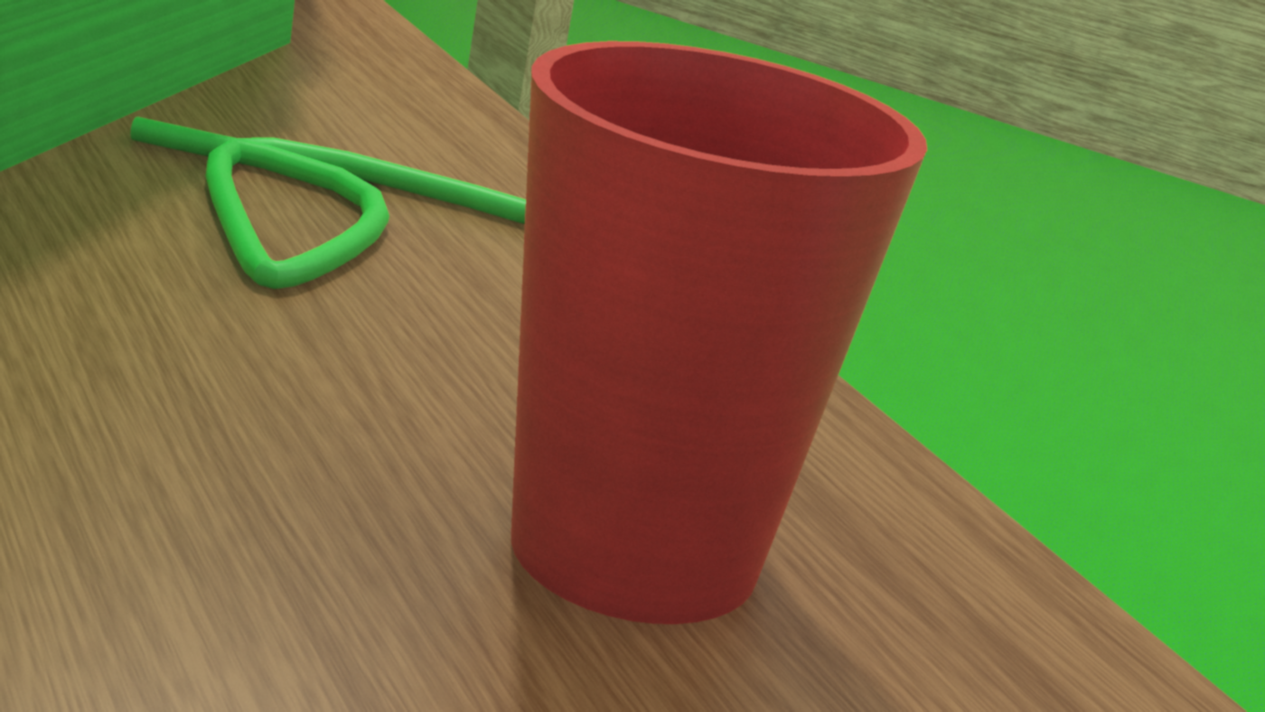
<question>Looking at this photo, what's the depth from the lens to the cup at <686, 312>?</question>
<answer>Its depth is about 27.0 cm.</answer>
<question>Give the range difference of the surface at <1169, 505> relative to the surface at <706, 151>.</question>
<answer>The surface at <1169, 505> is farther by 185.9 cm.</answer>
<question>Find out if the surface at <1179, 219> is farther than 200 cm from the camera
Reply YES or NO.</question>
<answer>YES</answer>
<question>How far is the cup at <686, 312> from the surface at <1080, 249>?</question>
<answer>Roughly 288.2 cm in a straight line.</answer>
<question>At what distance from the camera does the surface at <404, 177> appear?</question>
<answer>About 47.0 cm from the camera.</answer>
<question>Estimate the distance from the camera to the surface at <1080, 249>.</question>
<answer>The surface at <1080, 249> sits about 304.1 cm away.</answer>
